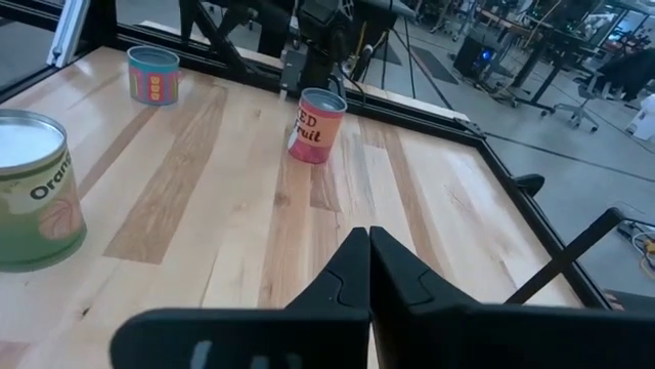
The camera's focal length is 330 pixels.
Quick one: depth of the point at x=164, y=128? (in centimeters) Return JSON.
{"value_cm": 42.8}

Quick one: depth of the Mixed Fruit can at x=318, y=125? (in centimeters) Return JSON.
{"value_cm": 43.2}

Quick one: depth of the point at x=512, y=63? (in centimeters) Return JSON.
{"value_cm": 473.3}

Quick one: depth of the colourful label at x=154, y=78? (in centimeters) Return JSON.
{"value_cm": 43.9}

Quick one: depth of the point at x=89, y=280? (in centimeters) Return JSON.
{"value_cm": 25.4}

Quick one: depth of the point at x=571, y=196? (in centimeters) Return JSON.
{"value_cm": 279.7}

